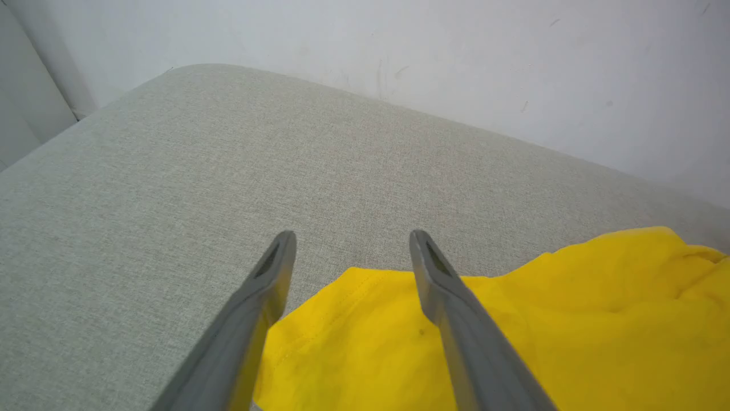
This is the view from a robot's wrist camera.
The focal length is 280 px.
range the surface at <332, 289> to the surface at <381, 190>: 3.9 inches.
proximity winner the surface at <381, 190> vs the surface at <479, 43>: The surface at <381, 190>.
direct distance the surface at <560, 273>–the surface at <121, 53>: 34.9 inches.
depth reading for the surface at <480, 265>: 7.9 inches.
the surface at <560, 273> distance from lens: 7.6 inches.
viewer distance to the surface at <121, 53>: 24.2 inches.
the surface at <332, 289> camera depth: 6.8 inches.
camera range to the surface at <491, 36>: 17.1 inches.
